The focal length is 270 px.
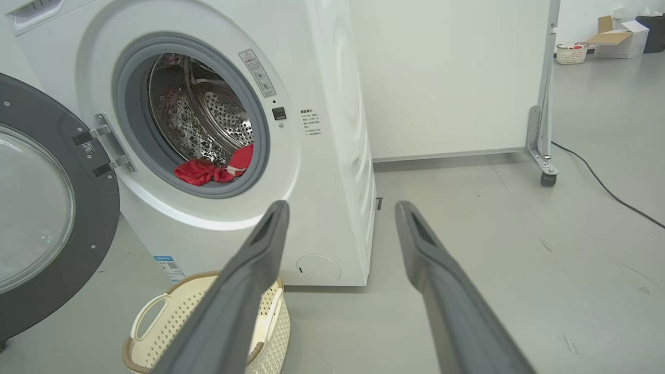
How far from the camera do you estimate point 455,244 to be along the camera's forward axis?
717mm

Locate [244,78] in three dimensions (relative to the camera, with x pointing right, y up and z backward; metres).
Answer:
(-0.146, 0.180, -0.458)

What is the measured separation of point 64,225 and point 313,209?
0.46m

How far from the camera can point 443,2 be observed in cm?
79.8

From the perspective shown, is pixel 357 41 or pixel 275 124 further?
pixel 357 41

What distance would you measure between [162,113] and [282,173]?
1.130 ft

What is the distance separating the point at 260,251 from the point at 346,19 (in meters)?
0.67

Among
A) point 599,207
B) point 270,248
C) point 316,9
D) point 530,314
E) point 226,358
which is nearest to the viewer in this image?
point 226,358

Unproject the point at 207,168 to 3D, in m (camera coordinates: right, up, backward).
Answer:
(-0.298, 0.043, -0.641)

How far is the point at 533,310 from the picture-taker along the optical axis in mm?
513

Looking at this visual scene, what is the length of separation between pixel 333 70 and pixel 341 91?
5.6 centimetres

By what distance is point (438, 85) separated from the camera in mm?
910

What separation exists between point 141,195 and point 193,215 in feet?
0.41

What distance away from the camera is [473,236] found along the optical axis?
732mm

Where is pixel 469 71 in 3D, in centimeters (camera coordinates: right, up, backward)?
(43.1, 36.6, -87.3)

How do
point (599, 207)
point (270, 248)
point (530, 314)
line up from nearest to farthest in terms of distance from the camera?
1. point (270, 248)
2. point (530, 314)
3. point (599, 207)

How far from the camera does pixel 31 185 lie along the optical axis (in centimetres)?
42.8

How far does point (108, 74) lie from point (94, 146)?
5.62 inches

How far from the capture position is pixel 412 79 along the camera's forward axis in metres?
0.92

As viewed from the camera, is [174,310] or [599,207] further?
[599,207]

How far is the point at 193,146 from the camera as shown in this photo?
2.221ft

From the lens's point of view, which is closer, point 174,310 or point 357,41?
point 174,310

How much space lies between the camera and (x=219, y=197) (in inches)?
22.97
